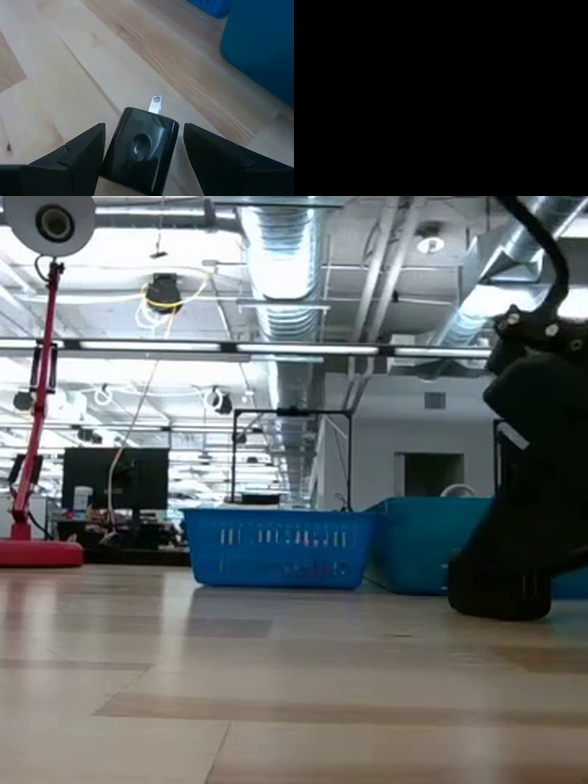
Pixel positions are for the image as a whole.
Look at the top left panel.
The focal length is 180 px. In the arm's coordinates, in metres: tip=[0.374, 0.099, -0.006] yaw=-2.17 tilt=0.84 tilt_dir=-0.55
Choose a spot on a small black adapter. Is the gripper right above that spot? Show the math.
Small black adapter: at (140, 148)
Going straight down, the gripper lands at: (145, 129)
Offset right in the picture ~ -0.004 m
Offset up in the picture ~ -0.016 m
Picture right, in the arm's axes = (cos(yaw), sin(yaw)) = (cos(-2.17), sin(-2.17)) = (-0.564, -0.826)
Picture up, in the arm's axes = (-sin(yaw), cos(yaw)) = (0.826, -0.564)
Move = offset right * picture right + offset up * picture up = -0.004 * (-0.564, -0.826) + (-0.016) * (0.826, -0.564) = (-0.011, 0.012) m
Goal = tip + move = (0.374, 0.099) + (-0.011, 0.012) = (0.363, 0.111) m
Length of the move = sqrt((-0.011)**2 + 0.012**2) = 0.016 m
Lined up (within 0.02 m)? 0.016 < 0.02, so yes
